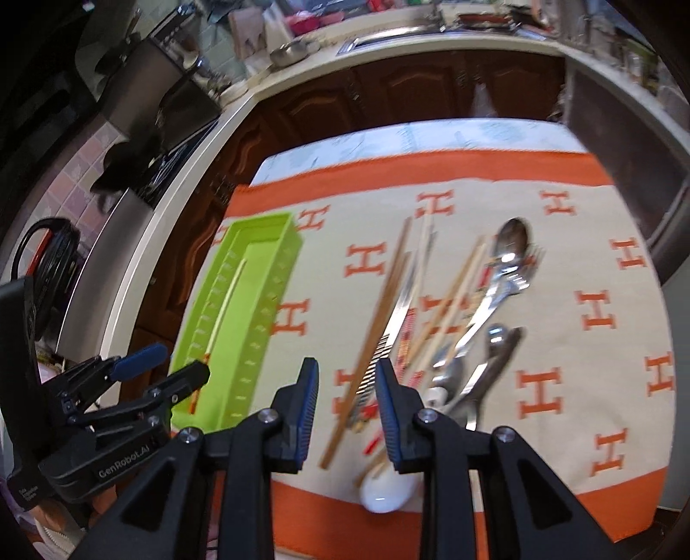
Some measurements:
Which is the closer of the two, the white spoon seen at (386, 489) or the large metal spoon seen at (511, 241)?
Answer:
That would be the white spoon.
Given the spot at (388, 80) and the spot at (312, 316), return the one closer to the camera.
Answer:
Should be the spot at (312, 316).
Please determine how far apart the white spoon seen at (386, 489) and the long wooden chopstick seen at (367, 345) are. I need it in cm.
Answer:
Estimated: 14.0 centimeters.
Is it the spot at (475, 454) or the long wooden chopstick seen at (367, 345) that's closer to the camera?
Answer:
The spot at (475, 454) sits closer.
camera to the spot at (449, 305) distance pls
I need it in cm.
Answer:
Somewhere near 24.4 centimeters.
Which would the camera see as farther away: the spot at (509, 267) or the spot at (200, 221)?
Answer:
That's the spot at (200, 221).
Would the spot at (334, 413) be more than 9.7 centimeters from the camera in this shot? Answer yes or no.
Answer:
yes
